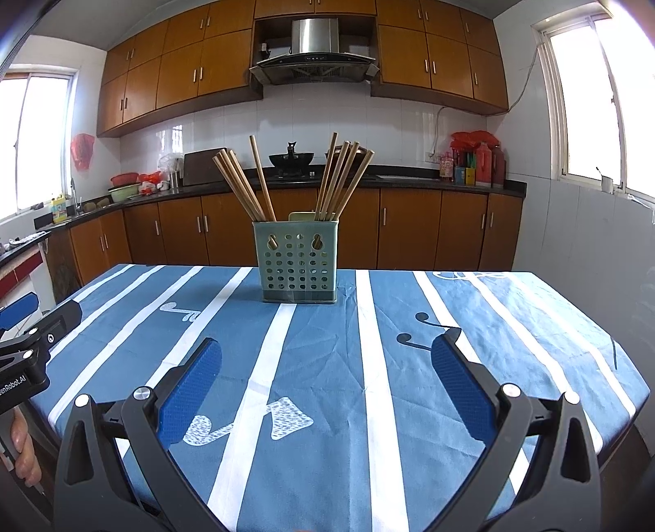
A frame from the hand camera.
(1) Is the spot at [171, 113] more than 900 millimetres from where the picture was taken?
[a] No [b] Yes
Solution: b
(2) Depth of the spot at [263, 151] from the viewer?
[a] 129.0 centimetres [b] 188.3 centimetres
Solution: b
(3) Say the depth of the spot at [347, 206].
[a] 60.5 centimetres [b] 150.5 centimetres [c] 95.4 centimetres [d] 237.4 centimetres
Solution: b
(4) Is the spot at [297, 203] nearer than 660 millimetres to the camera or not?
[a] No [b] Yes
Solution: a
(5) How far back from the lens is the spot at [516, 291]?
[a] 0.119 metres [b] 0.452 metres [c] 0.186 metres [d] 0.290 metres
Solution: b
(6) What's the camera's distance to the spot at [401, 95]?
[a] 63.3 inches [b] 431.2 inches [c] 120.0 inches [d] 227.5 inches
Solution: a
